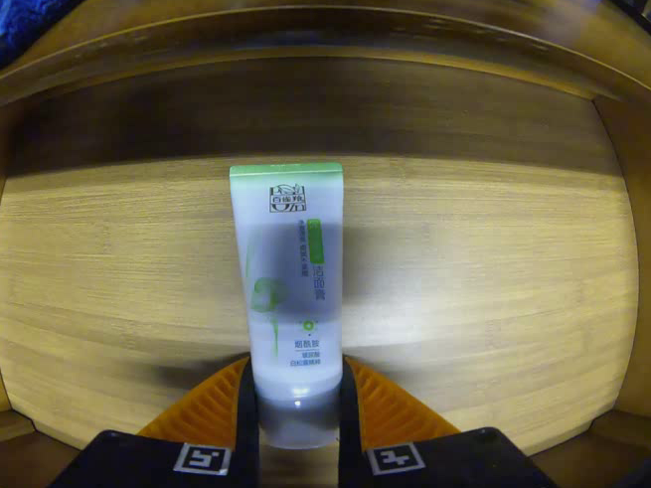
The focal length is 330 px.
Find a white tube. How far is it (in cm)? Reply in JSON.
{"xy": [287, 195], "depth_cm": 10.2}
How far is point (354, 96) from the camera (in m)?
0.170
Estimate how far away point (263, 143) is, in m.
0.168
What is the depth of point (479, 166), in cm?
16.5
